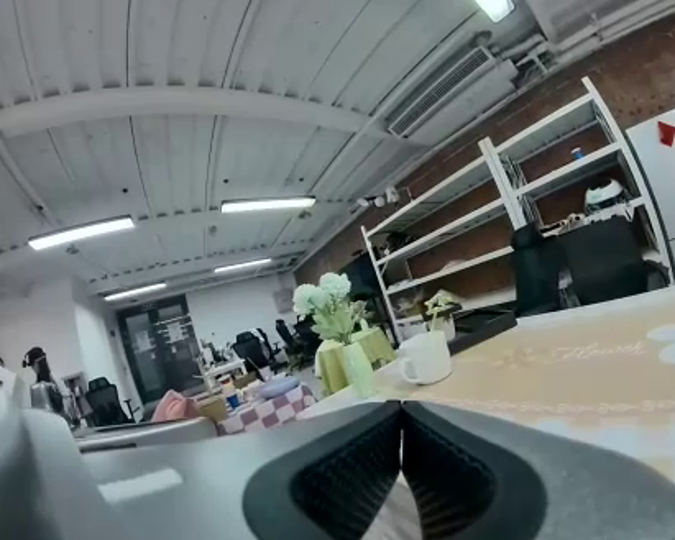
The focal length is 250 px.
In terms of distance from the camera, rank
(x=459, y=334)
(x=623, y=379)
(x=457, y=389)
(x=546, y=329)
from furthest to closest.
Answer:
(x=459, y=334)
(x=546, y=329)
(x=457, y=389)
(x=623, y=379)

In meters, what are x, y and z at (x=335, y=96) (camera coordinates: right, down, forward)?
(-0.086, -1.635, 2.119)

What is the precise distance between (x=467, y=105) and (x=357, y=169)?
72.37 inches

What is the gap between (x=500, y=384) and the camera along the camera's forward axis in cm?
31.1

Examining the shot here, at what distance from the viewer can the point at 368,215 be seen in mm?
4236

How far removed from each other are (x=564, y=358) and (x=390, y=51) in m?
2.431

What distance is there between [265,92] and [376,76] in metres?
0.991

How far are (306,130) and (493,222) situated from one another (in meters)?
2.279

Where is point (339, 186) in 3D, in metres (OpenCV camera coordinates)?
(-0.003, -1.344, 3.947)

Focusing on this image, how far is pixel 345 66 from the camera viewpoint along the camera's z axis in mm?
1796

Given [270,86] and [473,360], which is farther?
[270,86]

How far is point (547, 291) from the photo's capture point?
46.51 inches

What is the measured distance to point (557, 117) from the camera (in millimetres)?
1204

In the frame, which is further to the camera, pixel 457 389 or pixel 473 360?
pixel 473 360

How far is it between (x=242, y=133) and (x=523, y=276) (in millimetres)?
2790

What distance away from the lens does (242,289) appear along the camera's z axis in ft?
19.470

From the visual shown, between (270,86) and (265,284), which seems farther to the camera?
(265,284)

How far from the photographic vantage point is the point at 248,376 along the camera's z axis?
5.271 ft

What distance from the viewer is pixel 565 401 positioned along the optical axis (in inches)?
7.54

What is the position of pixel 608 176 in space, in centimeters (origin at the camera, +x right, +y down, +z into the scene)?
(224.7, -87.0, 125.3)

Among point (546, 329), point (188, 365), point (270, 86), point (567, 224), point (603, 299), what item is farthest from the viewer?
point (188, 365)

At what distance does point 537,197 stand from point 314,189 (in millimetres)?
2990

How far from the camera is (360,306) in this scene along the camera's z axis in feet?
7.615
